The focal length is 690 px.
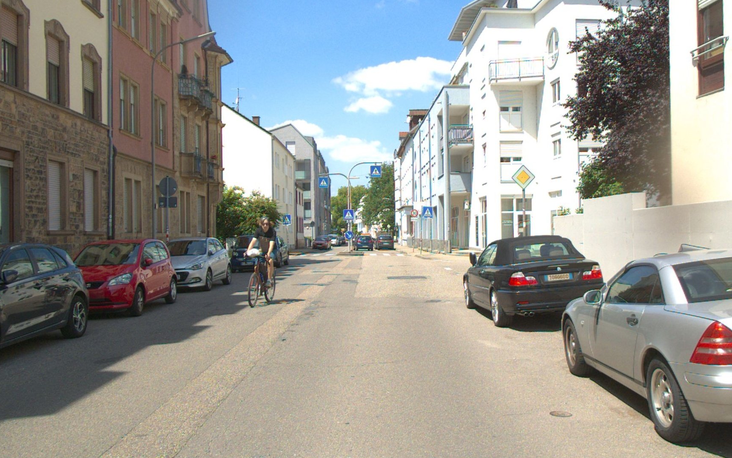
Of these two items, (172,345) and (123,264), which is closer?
(172,345)

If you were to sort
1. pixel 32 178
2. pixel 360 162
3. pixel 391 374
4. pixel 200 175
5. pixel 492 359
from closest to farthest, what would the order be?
pixel 391 374 < pixel 492 359 < pixel 32 178 < pixel 200 175 < pixel 360 162

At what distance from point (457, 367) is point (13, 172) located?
1366cm

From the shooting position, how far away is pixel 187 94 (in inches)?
1233

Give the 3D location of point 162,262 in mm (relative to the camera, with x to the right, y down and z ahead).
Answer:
(-4482, 703, 15249)

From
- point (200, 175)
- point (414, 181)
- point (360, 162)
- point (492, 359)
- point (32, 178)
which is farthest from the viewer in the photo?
point (414, 181)

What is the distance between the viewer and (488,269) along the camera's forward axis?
39.6ft

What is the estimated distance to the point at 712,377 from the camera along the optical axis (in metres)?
4.51

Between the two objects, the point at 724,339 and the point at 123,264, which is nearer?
the point at 724,339

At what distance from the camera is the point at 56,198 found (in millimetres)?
19192

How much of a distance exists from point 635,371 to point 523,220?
3720 cm

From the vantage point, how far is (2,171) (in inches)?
673

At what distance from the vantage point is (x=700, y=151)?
1468cm

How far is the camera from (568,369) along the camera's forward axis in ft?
24.9

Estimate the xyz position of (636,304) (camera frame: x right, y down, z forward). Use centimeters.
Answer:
(228, 61, 575)

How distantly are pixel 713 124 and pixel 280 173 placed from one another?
173 ft

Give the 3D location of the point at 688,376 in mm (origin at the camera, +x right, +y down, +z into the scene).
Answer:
(2236, 972, 4712)

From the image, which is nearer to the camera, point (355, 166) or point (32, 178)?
point (32, 178)

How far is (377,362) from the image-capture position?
26.3 feet

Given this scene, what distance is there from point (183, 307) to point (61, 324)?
4.77m

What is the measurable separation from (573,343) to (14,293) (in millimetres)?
7068

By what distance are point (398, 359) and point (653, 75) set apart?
13997 millimetres

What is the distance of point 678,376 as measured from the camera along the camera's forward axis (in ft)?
16.1
